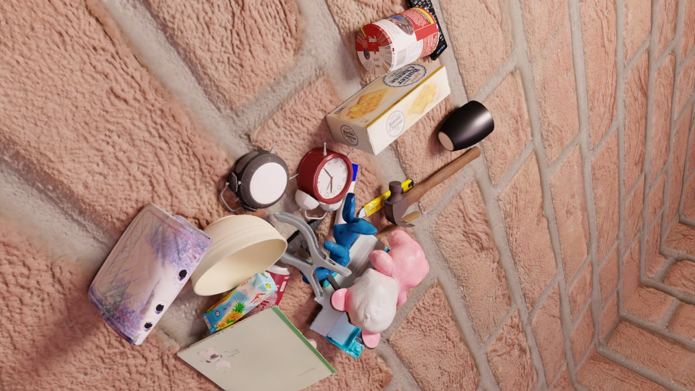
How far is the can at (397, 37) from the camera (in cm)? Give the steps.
Edge pixels: (358, 57), (438, 28)
True size parallel to the image plane ≈ 14.6 cm
Apparent size = √((438 - 358)² + (57 - 28)²) = 85 px
Focal length ≈ 500 px
Depth = focal length · true size / apparent size = 500 · 14.6 / 85 = 85.9 cm
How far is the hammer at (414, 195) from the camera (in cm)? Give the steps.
Edge pixels: (473, 146), (397, 226)
True size parallel to the image plane ≈ 24.2 cm
Apparent size = √((473 - 397)² + (226 - 146)²) = 110 px
Depth = focal length · true size / apparent size = 500 · 24.2 / 110 = 110.0 cm
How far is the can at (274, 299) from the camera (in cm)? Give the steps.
Edge pixels: (278, 261), (253, 314)
True size parallel to the image plane ≈ 10.1 cm
Apparent size = √((278 - 253)² + (314 - 261)²) = 59 px
Depth = focal length · true size / apparent size = 500 · 10.1 / 59 = 85.6 cm
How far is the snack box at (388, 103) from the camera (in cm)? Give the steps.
Edge pixels: (340, 142), (444, 66)
True size parallel to the image plane ≈ 22.7 cm
Apparent size = √((444 - 340)² + (142 - 66)²) = 129 px
Depth = focal length · true size / apparent size = 500 · 22.7 / 129 = 88.0 cm
